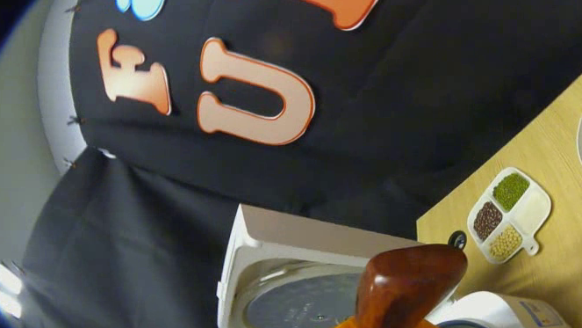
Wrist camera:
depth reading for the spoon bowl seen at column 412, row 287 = 0.069 m
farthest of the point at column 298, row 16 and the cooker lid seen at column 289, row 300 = the point at column 298, row 16
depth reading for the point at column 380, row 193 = 0.820 m
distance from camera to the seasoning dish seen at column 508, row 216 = 0.372 m
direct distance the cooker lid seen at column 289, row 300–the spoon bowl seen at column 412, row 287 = 0.191 m
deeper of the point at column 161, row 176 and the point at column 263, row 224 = the point at column 161, row 176
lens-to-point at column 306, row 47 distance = 0.530 m
